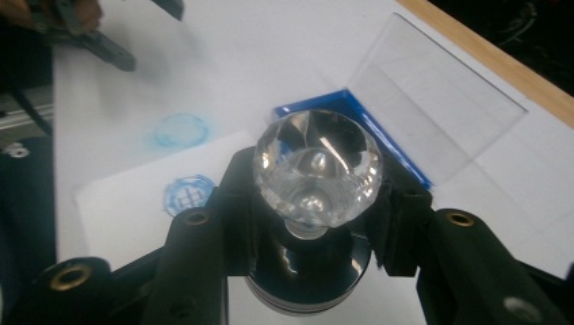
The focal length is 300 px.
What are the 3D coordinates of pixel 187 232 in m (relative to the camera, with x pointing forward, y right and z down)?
(0.065, -0.022, 0.016)

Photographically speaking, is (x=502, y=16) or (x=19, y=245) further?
(x=502, y=16)

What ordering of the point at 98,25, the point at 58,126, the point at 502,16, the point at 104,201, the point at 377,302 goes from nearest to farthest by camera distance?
the point at 377,302, the point at 104,201, the point at 58,126, the point at 98,25, the point at 502,16

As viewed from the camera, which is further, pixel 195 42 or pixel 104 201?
pixel 195 42

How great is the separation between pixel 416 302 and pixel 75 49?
425 mm

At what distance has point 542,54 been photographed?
5.232 feet

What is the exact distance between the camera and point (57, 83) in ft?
0.996

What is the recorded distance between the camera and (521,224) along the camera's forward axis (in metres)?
0.247

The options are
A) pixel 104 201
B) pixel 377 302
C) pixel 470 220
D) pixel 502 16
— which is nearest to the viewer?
pixel 470 220

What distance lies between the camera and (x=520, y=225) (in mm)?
246

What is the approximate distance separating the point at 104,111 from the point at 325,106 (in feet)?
0.707

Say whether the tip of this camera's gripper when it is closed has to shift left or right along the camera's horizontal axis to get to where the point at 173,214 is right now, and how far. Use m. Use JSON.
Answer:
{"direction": "left", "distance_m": 0.095}

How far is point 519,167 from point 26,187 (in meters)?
0.464

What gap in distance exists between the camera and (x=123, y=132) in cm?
27.1

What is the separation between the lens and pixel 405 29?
0.838ft

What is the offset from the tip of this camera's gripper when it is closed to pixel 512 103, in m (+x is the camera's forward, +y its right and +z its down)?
(0.086, 0.145, -0.046)

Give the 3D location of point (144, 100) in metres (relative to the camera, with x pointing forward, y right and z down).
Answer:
(0.297, -0.144, -0.062)

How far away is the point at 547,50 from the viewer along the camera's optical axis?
156.5cm

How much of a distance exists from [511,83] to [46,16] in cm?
52.7

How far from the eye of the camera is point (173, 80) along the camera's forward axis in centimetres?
31.9

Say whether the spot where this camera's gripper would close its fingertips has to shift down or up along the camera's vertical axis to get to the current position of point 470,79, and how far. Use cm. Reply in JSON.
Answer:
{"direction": "up", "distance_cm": 6.9}

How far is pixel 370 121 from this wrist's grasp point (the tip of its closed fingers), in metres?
0.190

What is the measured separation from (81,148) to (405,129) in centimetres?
30.7

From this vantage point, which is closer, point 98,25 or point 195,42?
point 98,25

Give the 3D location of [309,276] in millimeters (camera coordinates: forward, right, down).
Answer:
(89, 7, 35)

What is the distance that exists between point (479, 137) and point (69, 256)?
0.326 m

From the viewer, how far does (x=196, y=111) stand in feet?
0.965
